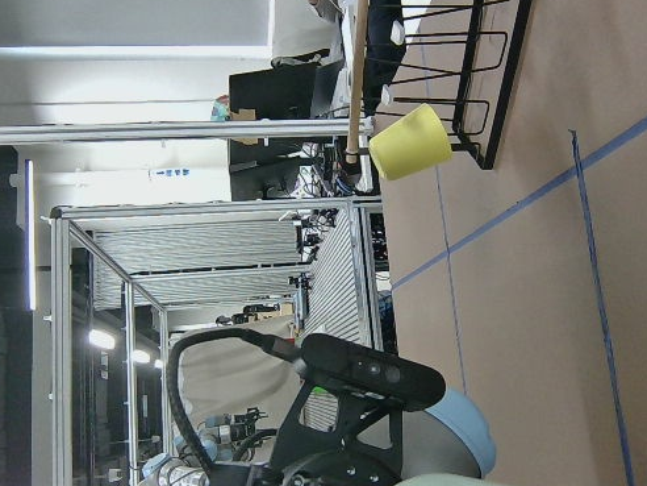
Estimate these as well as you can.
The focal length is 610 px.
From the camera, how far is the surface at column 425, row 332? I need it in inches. about 44.8 inches
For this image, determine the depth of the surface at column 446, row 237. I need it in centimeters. about 98.7 centimeters
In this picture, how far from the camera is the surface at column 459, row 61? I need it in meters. about 0.878 meters
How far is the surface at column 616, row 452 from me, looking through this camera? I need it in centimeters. about 55.6 centimeters
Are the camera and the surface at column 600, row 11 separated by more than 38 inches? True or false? false
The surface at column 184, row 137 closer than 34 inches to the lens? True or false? false
